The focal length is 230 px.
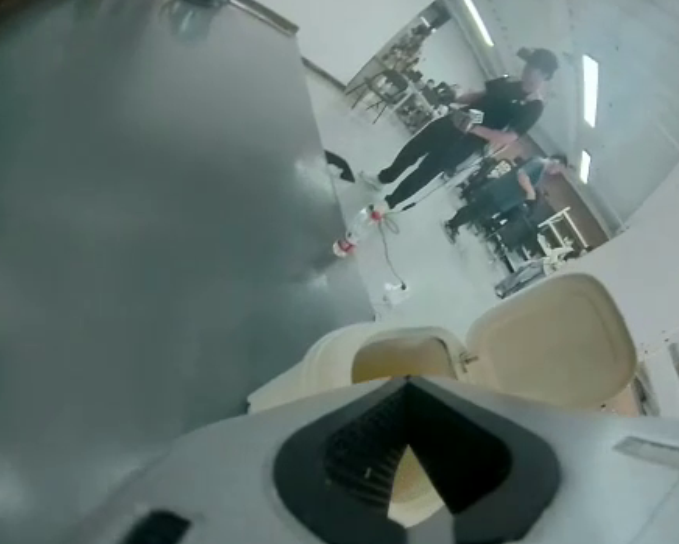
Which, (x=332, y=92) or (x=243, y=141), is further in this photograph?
(x=332, y=92)

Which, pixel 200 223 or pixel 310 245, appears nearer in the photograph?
pixel 200 223

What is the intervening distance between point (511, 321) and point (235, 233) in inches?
27.12

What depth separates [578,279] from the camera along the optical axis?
0.210m

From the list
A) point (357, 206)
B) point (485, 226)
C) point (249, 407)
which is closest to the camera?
point (249, 407)

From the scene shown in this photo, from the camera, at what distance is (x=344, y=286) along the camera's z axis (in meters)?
0.825

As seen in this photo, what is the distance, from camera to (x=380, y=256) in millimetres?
1630

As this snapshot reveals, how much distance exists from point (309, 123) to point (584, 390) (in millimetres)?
1563

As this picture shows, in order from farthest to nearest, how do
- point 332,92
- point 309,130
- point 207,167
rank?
point 332,92, point 309,130, point 207,167

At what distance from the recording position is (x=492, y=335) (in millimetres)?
315

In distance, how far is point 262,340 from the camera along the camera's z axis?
1.858ft

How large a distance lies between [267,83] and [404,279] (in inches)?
62.09

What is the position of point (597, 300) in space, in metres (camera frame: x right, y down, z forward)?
(0.325, 0.041, 0.188)

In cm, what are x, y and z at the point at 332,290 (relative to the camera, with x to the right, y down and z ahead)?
(-2.4, 6.1, 78.3)

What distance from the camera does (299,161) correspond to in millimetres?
1017

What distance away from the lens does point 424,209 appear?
8.699 feet

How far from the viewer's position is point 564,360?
0.223 meters

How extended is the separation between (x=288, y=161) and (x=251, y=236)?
0.460 meters

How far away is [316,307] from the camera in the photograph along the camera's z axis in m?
0.711

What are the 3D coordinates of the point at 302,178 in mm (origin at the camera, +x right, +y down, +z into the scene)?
(-164, -392, 973)

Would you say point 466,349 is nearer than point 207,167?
Yes

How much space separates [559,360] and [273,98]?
1.581 meters

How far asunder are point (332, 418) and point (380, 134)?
365.0 centimetres
